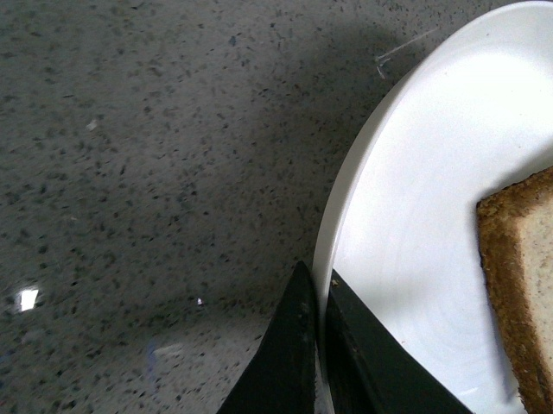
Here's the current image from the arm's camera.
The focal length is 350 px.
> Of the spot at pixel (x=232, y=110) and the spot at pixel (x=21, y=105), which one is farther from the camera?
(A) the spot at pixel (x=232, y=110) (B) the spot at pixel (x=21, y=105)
A
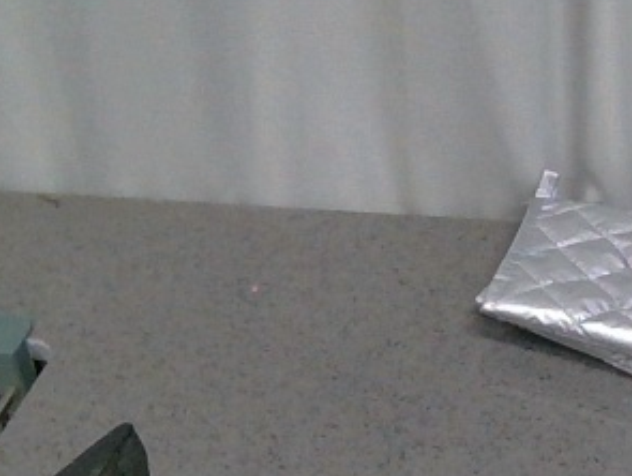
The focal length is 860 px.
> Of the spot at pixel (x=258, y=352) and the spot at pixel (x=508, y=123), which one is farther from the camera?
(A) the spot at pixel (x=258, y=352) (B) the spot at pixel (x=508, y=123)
B
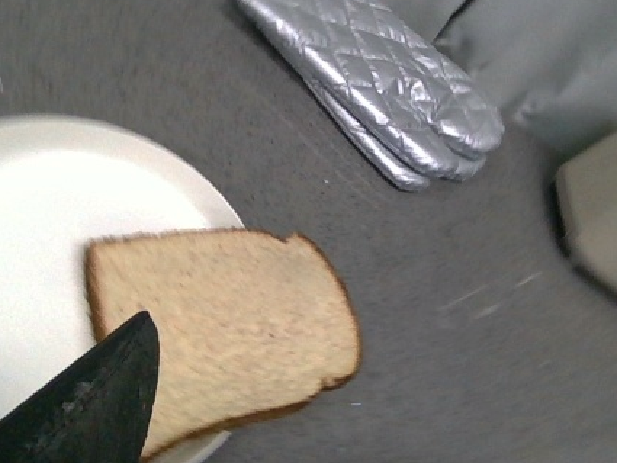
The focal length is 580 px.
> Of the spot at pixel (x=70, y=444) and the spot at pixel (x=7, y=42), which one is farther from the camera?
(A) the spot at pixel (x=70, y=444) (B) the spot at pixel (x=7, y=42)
B
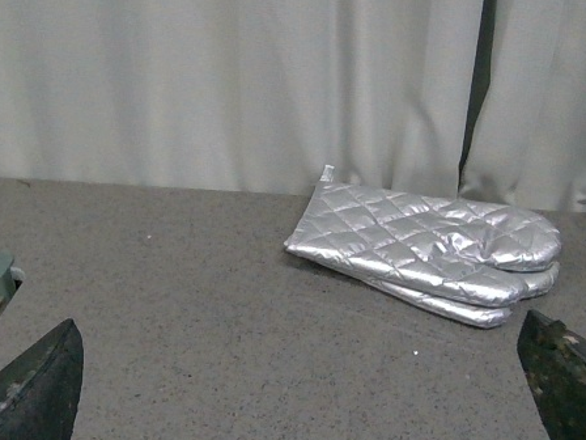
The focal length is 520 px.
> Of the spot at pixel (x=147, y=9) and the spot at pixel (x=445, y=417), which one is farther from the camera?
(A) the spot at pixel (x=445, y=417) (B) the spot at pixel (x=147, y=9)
B
